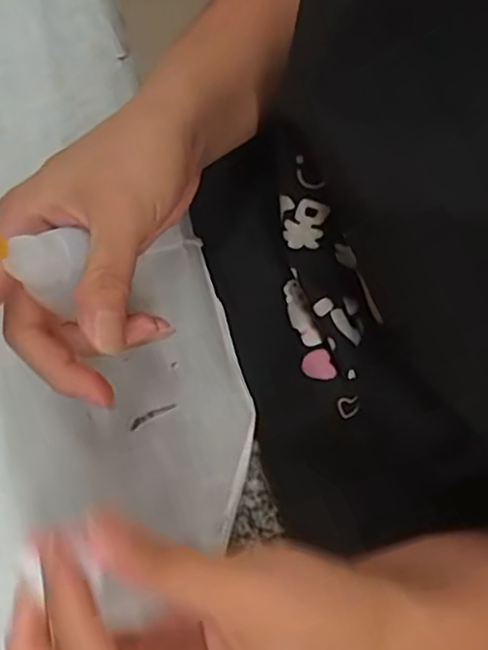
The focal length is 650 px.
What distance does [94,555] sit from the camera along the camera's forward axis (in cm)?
18.0

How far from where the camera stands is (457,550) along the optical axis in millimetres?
273

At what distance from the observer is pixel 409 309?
254 millimetres

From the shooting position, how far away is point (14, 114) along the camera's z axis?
0.31 meters

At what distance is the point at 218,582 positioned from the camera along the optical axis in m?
0.19

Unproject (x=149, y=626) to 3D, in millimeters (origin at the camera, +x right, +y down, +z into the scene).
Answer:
(-27, 84, 175)

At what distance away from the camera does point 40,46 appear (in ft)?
1.05

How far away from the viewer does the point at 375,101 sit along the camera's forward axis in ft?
0.80

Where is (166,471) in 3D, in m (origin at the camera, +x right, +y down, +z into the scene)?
(-0.037, 0.066, 0.288)

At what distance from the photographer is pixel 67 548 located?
17.9 centimetres

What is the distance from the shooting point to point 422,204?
0.24 m
